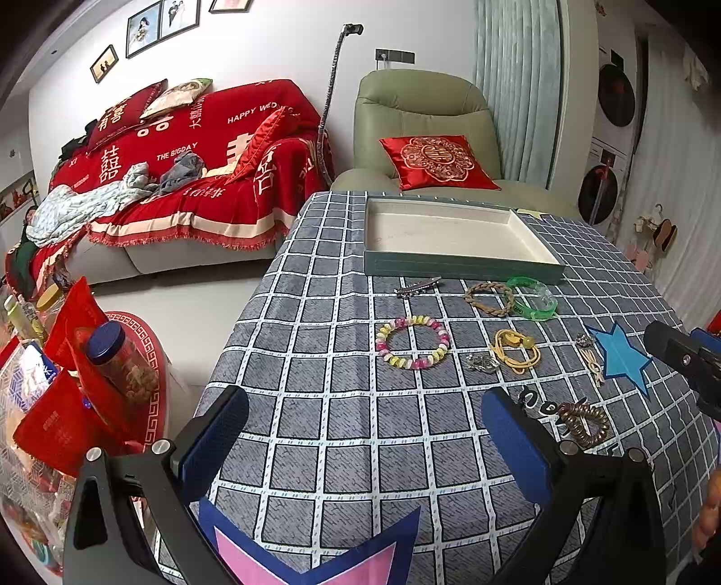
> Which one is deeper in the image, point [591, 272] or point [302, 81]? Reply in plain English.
Given point [302, 81] and point [591, 272], the farther one from the lens is point [302, 81].
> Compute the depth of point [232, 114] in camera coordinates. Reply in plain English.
Point [232, 114] sits 117.6 cm from the camera.
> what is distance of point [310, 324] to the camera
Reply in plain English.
The estimated depth of point [310, 324] from the camera is 28.5 cm.
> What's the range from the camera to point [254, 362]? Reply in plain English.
By my estimate, point [254, 362] is 24.0 cm from the camera.
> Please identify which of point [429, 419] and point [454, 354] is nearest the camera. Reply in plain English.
From the camera's viewpoint, the closer of point [429, 419] and point [454, 354] is point [429, 419].
